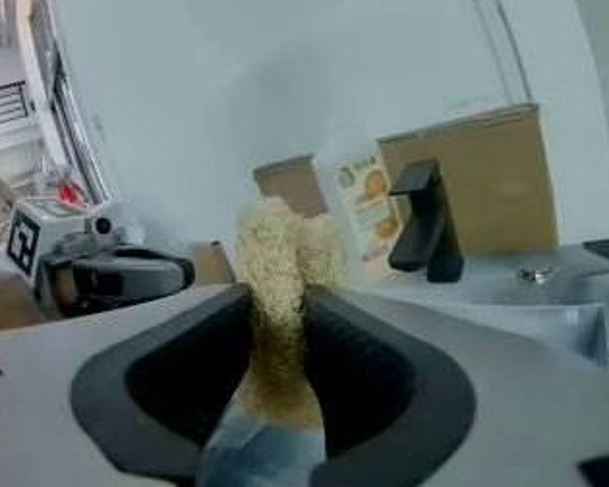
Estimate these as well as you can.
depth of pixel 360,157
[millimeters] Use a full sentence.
Pixel 360,157 is at a depth of 401 mm.

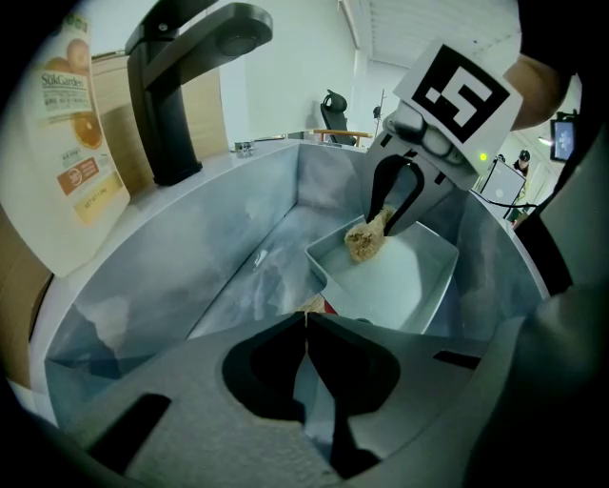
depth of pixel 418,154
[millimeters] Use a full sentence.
Pixel 418,154 is at a depth of 103 mm.

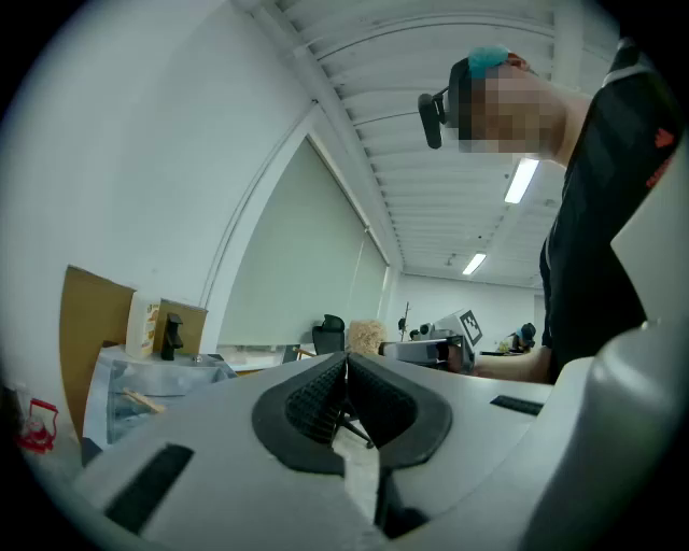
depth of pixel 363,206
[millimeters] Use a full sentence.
Pixel 363,206 is at a depth of 2377 mm.

